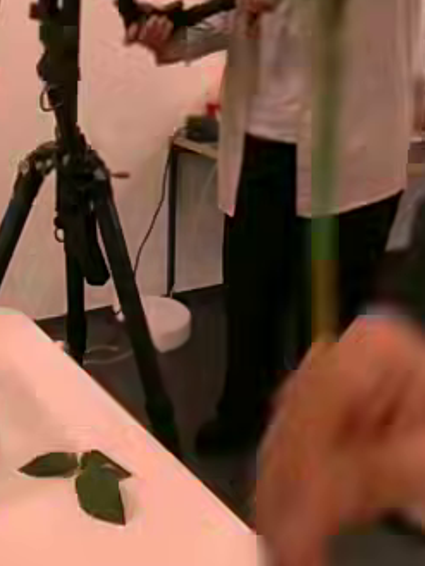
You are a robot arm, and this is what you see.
Input: Has the surface at 157,553 got more than 0.4 metres of space between it and the camera? Reply YES or NO.
Output: YES
Input: the depth at the surface at 191,372?
Output: Its depth is about 2.41 metres.
Input: Distance between the surface at 198,322 and the surface at 160,81 please
Output: roughly 0.96 metres
Input: Checking: how far is the surface at 160,81 from my camera right now?
Output: 2.45 metres, roughly.
Input: Checking: how far is the surface at 43,298 from my camera right now?
Output: 2.46 metres.
